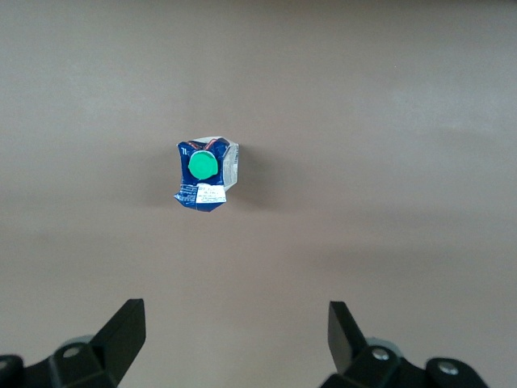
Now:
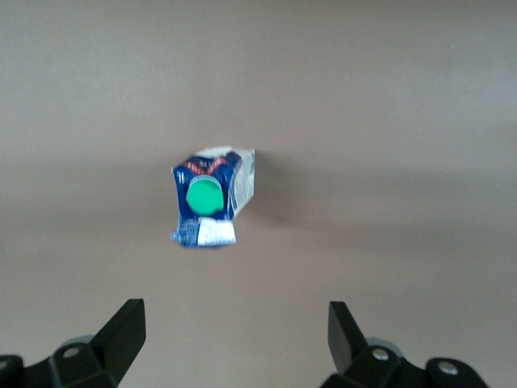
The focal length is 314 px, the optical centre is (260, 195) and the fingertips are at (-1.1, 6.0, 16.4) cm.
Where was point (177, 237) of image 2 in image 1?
[179, 197]
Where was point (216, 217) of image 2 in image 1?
[211, 183]
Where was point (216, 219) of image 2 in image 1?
[211, 185]
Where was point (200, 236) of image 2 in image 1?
[198, 197]
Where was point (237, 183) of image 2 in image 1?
[224, 167]
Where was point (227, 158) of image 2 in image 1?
[219, 140]
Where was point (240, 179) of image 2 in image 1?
[227, 164]
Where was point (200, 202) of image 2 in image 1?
[199, 169]
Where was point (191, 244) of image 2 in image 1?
[190, 202]
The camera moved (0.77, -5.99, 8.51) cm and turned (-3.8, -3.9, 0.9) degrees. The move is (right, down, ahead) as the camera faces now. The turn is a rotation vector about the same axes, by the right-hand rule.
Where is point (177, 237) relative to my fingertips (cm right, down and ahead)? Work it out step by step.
Match in image 1: (179, 197)
Lens distortion: small
With the camera's turn undone = (179, 197) rotated by (3.8, 3.9, -0.9) degrees = (201, 177)
Parallax in y = 177 − 237 = -60 px
Pixels from centre = 177 − 195 = -18 px
Depth = (focal length × move down − pixels from centre × move ahead) / parallax = (314 × (-5.99) − (-18) × 8.51) / (-60) = (-1880.86 − (-153.18)) / (-60) = -1727.68 / (-60) = 28.8 cm
Right of the camera = (x − centre x) × depth / focal length = (177 − 260) × 28.8 / 314 = -7.6 cm
Down from the camera = (y − centre y) × depth / focal length = (237 − 195) × 28.8 / 314 = 3.9 cm
From the fingertips = (right, down, depth) − fingertips = (-7.6, 3.9, 28.8) − (-1.1, 6.0, 16.4) = (-6.5, -2.1, 12.4) cm
Between the fingers? no
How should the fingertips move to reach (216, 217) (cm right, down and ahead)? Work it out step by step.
Match in image 1: (211, 183)
Lens distortion: small
With the camera's turn undone = (211, 183) rotated by (3.8, 3.9, -0.9) degrees = (232, 163)
Parallax in y = 163 − 217 = -54 px
Pixels from centre = 163 − 195 = -32 px
Depth = (focal length × move down − pixels from centre × move ahead) / parallax = (314 × (-5.99) − (-32) × 8.51) / (-54) = (-1880.86 − (-272.32)) / (-54) = -1608.54 / (-54) = 29.8 cm
Right of the camera = (x − centre x) × depth / focal length = (216 − 260) × 29.8 / 314 = -4.2 cm
Down from the camera = (y − centre y) × depth / focal length = (217 − 195) × 29.8 / 314 = 2.1 cm
From the fingertips = (right, down, depth) − fingertips = (-4.2, 2.1, 29.8) − (-1.1, 6.0, 16.4) = (-3.1, -3.9, 13.4) cm
Between the fingers? no
